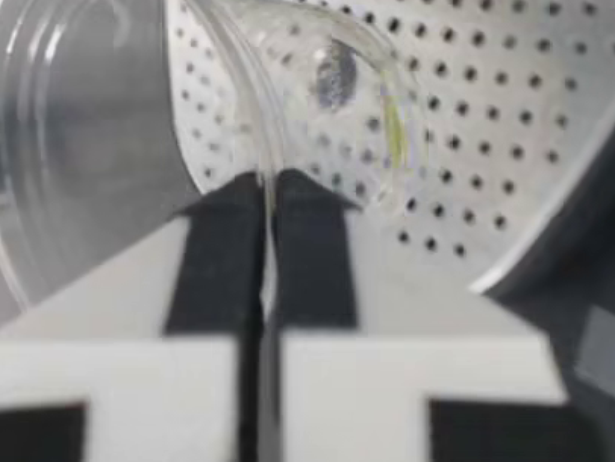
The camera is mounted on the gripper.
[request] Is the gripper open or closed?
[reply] Closed or nearly closed
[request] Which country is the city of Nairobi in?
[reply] Nairobi is in Kenya.
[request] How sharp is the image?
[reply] Rather blurry and low resolution
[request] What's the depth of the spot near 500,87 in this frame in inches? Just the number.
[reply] 9.3
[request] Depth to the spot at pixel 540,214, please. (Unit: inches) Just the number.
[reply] 9.2
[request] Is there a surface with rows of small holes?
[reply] Yes, a pale metallic surface has rows of small dark holes.
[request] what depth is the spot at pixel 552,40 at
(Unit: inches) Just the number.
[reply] 8.9
